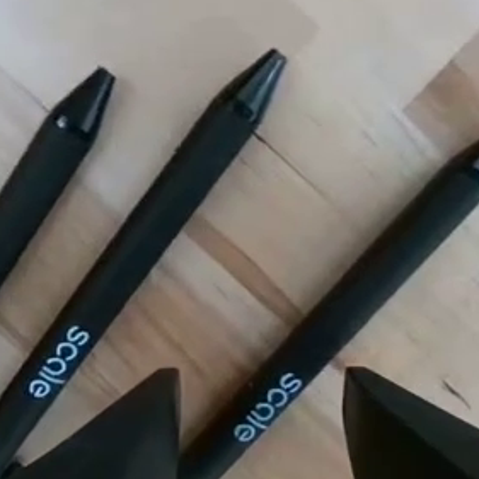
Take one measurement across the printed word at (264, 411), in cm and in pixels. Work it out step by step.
Physical span ≈ 1.9 cm
Edges: (239, 440), (295, 378)
Span in pixels = √((295 − 239)² + (440 − 378)²) = 84 px
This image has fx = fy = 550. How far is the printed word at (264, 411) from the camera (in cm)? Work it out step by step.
Depth = focal length × physical span / span in pixels = 550 × 1.9 / 84 = 12.4 cm
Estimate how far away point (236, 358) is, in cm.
12.1
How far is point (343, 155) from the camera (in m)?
0.110
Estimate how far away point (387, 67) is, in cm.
10.6
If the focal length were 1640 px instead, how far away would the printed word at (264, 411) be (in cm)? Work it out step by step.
Depth = focal length × physical span / span in pixels = 1640 × 1.9 / 84 = 37.1 cm
